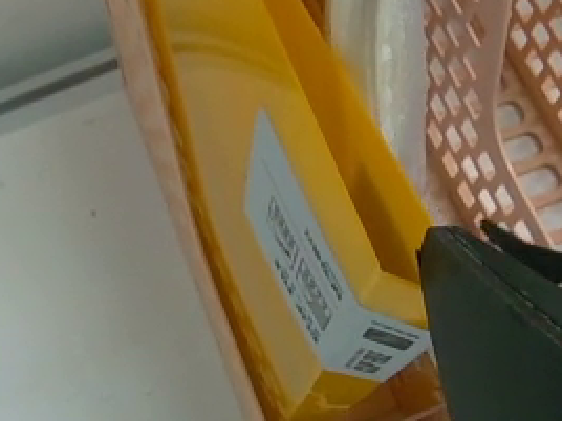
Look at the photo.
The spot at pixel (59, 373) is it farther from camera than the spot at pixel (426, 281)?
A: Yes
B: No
A
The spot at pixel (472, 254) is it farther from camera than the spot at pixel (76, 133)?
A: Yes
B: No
B
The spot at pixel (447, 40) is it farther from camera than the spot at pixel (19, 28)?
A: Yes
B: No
B
